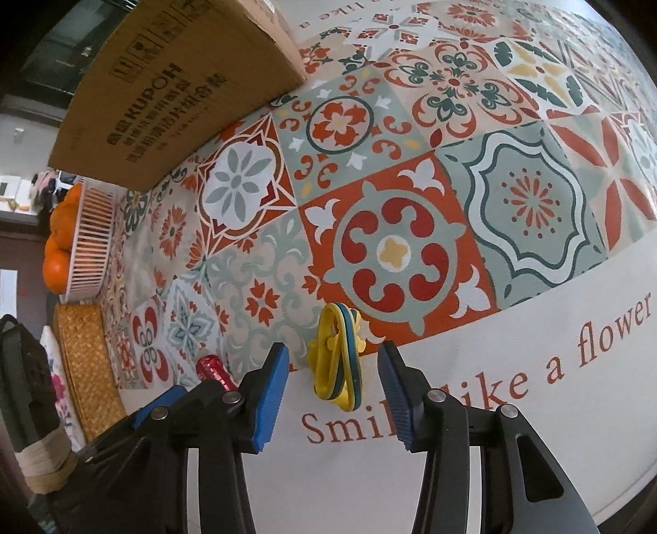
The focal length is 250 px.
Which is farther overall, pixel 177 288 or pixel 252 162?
pixel 177 288

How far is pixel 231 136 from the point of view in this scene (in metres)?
0.186

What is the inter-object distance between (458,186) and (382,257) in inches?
2.39

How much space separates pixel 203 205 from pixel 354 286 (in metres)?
0.151

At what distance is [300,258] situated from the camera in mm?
156

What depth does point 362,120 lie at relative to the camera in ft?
0.471

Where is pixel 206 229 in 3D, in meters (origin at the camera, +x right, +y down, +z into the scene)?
(-0.105, -0.045, 0.190)

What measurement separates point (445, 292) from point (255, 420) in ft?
0.354

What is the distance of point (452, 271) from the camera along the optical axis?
0.124 m

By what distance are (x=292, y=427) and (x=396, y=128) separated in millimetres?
212

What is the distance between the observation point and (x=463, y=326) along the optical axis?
120 mm

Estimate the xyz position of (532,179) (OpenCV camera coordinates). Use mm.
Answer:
(117, -61, 104)

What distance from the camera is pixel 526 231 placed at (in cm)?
10.7

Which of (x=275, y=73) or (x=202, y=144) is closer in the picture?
(x=275, y=73)

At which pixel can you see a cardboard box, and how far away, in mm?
[177, 95], 124 mm

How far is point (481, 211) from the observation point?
0.386ft

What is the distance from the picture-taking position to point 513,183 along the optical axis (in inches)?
4.31

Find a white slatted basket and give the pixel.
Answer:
(93, 242)
